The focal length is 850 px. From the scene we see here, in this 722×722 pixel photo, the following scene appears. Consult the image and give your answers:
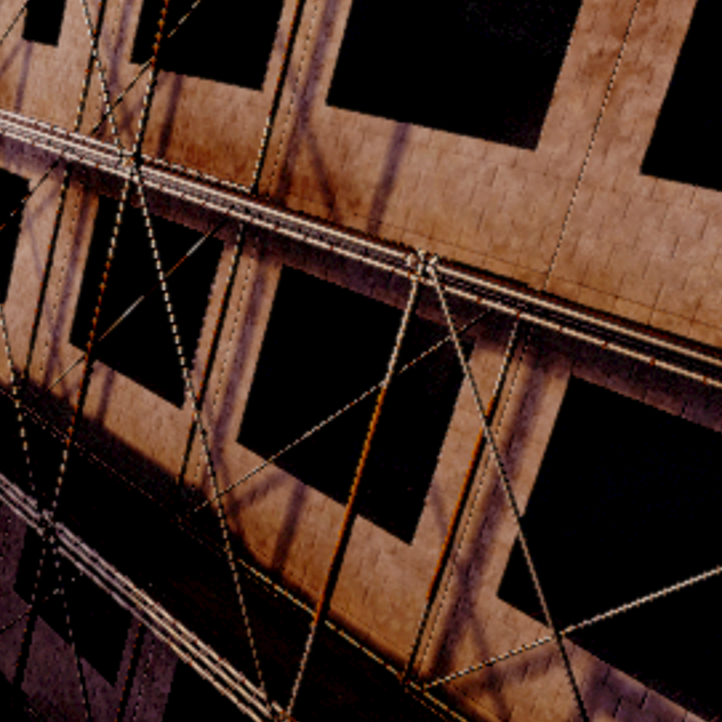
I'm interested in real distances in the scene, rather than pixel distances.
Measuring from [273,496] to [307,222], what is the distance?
12.5ft

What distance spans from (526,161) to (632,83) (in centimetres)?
116

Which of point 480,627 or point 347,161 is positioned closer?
point 480,627

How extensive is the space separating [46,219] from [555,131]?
344 inches

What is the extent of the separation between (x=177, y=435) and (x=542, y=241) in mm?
5643

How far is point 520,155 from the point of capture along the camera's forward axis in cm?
799

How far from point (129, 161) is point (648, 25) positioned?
5168 mm

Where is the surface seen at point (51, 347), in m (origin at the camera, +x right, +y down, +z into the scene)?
(-4.48, -0.14, 13.38)

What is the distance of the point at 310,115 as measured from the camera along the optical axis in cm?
995

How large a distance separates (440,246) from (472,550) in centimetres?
300

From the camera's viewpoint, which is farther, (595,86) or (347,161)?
(347,161)

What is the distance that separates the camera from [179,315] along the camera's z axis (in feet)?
64.5

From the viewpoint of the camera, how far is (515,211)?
7.97 meters

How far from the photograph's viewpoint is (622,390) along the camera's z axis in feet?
23.2

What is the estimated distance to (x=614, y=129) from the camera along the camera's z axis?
7.35 m

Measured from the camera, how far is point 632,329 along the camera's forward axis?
206 inches

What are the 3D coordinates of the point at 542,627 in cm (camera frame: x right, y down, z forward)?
(166, 242, 739)

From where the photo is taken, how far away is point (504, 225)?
8044 millimetres

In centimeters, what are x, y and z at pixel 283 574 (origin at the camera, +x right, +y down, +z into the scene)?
(-83, 245, 970)

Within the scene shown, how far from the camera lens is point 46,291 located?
13580 millimetres
